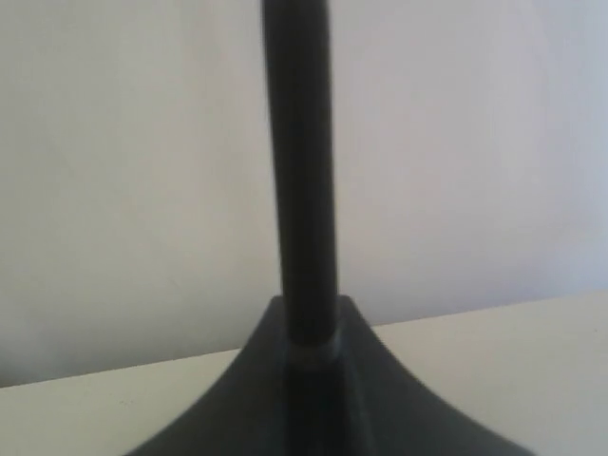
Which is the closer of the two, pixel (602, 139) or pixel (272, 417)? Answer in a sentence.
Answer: Pixel (602, 139) and pixel (272, 417) differ in depth, and the closer of them is pixel (272, 417).
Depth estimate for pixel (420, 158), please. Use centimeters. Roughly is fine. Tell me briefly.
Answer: Pixel (420, 158) lies at roughly 65 centimeters from the camera.
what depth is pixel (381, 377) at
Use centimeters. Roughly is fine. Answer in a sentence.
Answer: The estimated depth of pixel (381, 377) from the camera is 8 centimeters.
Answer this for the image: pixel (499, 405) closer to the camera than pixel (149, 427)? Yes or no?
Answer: Yes.
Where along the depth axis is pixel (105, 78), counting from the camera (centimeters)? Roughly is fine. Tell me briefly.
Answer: The depth at pixel (105, 78) is 66 centimeters.
